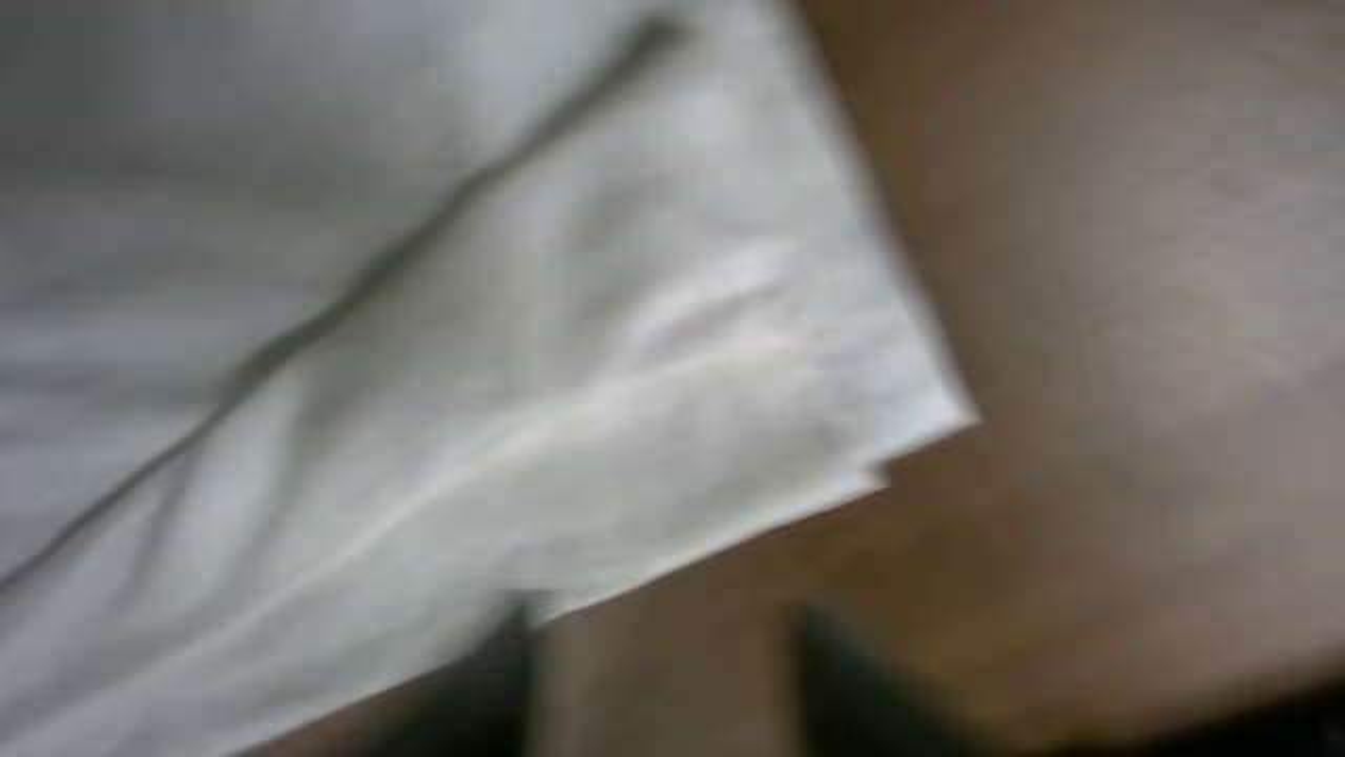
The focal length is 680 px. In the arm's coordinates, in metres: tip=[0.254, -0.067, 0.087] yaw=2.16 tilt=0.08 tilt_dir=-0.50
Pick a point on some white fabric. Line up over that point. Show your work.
White fabric: pixel (633, 375)
Going straight down, the gripper lands at: (694, 340)
Offset right in the picture ≈ -0.017 m
Offset up in the picture ≈ -0.011 m
Picture right, in the arm's axes = (cos(yaw), sin(yaw)) = (cos(2.16), sin(2.16)) = (-0.556, 0.831)
Picture up, in the arm's axes = (-sin(yaw), cos(yaw)) = (-0.831, -0.556)
Move = offset right × picture right + offset up × picture up = -0.017 × (-0.556, 0.831) + (-0.011) × (-0.831, -0.556) = (0.019, -0.008) m
Goal = tip + move = (0.254, -0.067) + (0.019, -0.008) = (0.273, -0.075) m
Length of the move = √(0.019² + (-0.008)²) = 0.021 m
Lined up before the move (within 0.02 m)? 0.021 ≥ 0.02, so no
